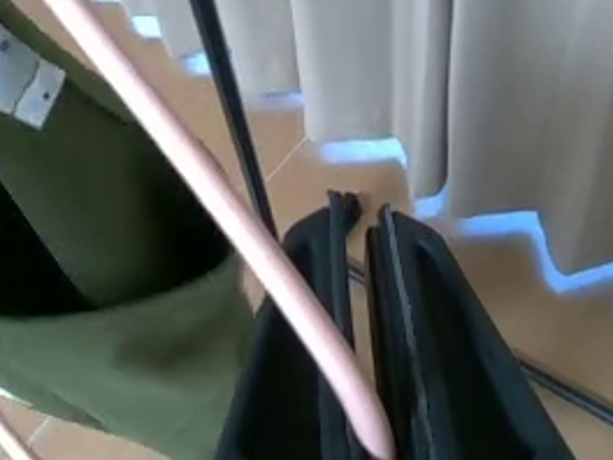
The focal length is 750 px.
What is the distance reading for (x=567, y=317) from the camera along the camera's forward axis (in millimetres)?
1067

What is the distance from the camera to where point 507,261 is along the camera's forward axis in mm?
1120

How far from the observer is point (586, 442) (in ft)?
3.251

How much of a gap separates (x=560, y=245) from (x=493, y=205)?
10.8cm

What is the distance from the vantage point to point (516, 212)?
1.094 meters

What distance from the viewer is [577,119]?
859mm

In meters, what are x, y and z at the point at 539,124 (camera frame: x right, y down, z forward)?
(0.280, -0.125, 0.911)

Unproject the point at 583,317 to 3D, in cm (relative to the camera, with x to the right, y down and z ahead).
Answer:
(39.3, 12.4, 106.3)

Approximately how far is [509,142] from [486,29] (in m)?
0.207

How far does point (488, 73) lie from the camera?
82.4 centimetres

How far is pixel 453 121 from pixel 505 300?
0.304 m

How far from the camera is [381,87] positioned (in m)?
0.990

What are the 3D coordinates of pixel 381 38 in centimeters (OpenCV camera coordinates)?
(9.0, -22.5, 90.6)

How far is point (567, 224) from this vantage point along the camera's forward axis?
101.5 centimetres

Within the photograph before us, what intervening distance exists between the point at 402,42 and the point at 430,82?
0.064 metres

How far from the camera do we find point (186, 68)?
135.3 cm
